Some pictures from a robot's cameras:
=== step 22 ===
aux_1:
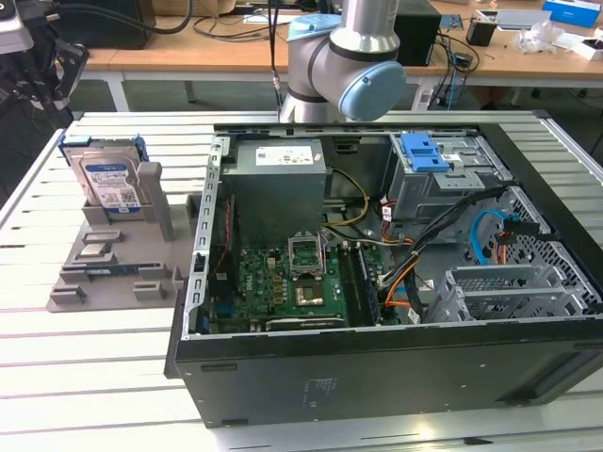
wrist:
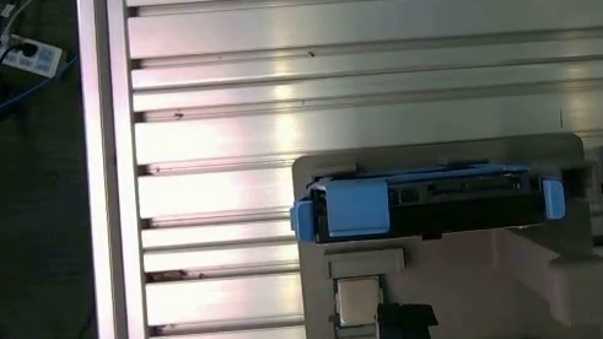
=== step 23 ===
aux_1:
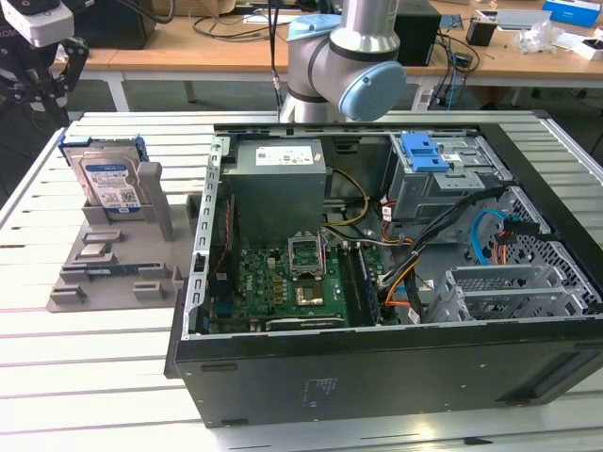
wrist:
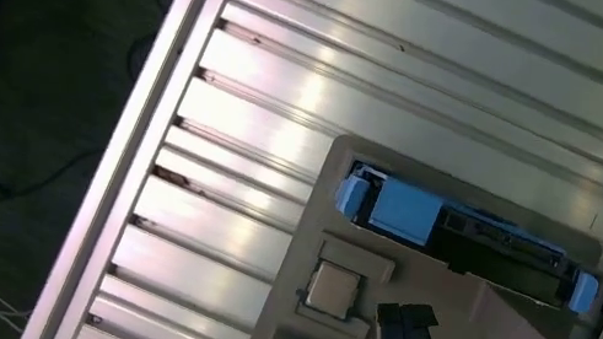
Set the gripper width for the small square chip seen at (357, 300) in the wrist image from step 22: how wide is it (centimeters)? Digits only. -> 3.2
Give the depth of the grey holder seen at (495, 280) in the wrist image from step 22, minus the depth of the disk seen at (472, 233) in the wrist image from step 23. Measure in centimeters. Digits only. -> 14.7
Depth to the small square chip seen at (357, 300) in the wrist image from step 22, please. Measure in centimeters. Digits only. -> 34.6
